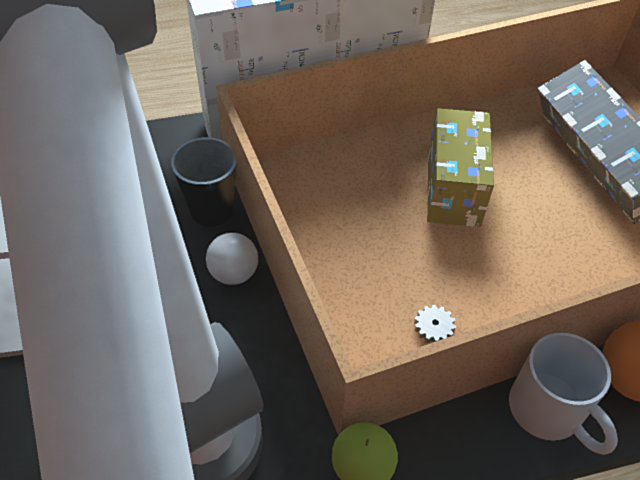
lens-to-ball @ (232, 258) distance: 29 inches
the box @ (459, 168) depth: 31 inches
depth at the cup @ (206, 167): 33 inches
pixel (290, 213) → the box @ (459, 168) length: 8 inches
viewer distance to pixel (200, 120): 37 inches
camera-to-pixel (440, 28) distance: 87 inches
